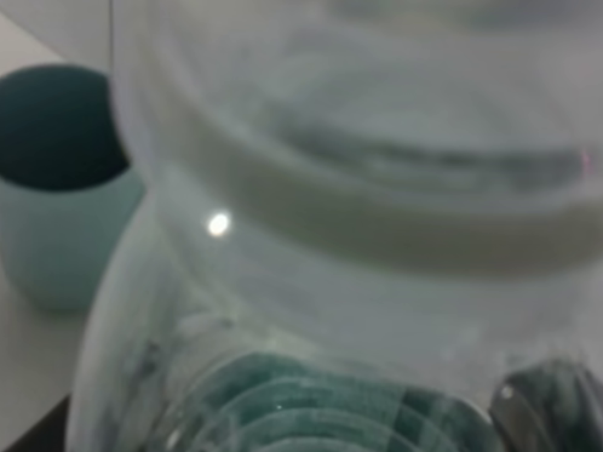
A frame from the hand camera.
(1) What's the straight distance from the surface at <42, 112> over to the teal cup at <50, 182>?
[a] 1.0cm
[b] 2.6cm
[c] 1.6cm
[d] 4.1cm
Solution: [d]
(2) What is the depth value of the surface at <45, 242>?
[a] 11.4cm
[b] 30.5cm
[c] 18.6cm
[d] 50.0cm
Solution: [b]
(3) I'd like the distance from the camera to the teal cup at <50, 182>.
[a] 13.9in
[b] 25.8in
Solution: [a]
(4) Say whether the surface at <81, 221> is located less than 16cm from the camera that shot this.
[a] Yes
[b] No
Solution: [b]
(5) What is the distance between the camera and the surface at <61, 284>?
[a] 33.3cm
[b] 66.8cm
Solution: [a]
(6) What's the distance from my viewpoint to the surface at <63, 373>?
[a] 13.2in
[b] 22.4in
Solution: [a]
